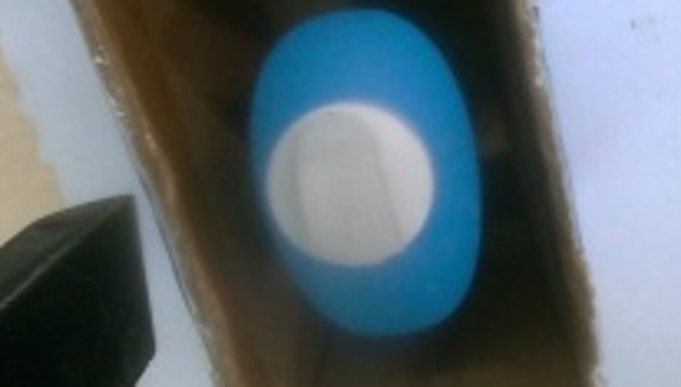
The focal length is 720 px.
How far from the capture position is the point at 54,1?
0.35 meters

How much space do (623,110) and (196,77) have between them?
0.644 feet

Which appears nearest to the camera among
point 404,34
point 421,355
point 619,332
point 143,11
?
point 404,34

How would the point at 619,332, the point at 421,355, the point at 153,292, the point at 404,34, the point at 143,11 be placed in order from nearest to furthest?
the point at 404,34, the point at 143,11, the point at 421,355, the point at 619,332, the point at 153,292

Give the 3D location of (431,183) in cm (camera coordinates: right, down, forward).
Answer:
(1.8, -0.2, 14.0)

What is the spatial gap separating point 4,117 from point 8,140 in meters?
0.01

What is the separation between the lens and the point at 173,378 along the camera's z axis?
383 millimetres

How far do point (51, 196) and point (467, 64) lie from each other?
0.22 m

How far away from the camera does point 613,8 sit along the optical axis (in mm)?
306

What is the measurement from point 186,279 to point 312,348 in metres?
0.08

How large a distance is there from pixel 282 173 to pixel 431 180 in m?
0.03

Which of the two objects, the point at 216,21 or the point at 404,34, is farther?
the point at 216,21

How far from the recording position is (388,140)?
13.5cm

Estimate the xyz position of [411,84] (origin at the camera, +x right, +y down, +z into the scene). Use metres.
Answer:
(0.015, -0.023, 0.152)

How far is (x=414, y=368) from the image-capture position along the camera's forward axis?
238 millimetres

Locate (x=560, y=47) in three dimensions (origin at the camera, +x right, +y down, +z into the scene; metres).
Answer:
(0.098, -0.065, 0.313)

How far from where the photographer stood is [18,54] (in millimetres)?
356

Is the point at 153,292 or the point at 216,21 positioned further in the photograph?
the point at 153,292

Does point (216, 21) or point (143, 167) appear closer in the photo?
point (143, 167)

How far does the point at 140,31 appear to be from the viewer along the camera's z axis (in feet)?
0.61

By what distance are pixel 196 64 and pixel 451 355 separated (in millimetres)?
124

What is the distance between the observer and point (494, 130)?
32.4cm

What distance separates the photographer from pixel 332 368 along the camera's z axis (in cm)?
25.0
